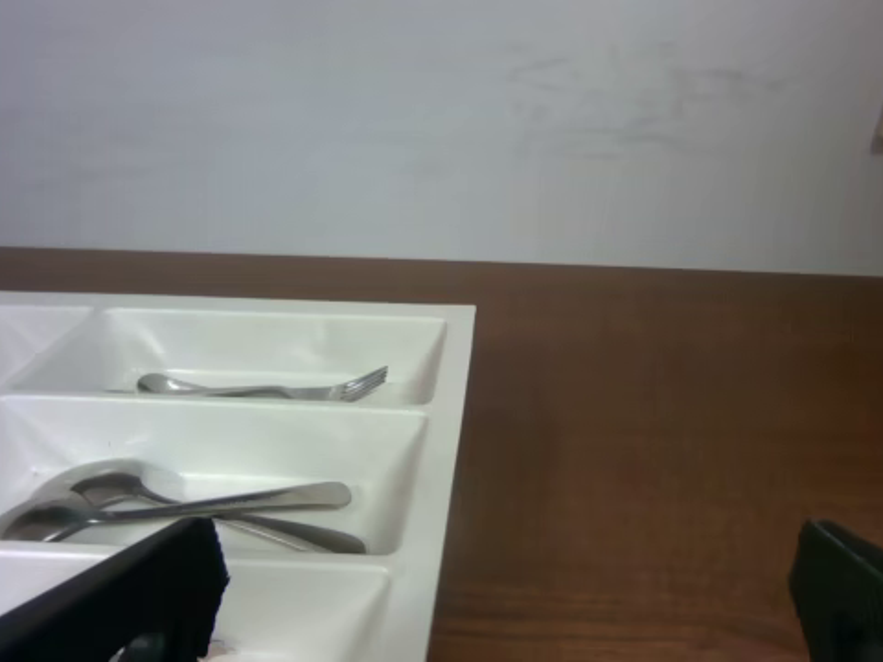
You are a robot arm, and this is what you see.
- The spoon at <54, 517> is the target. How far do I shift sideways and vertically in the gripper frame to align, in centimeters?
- The alignment correction needed for the spoon at <54, 517> in the gripper's own frame is 22.8 cm left and 14.1 cm down.
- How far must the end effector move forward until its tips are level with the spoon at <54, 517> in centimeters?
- Depth-wise, along the approach, the spoon at <54, 517> lies in front of the fingers by 16.0 cm.
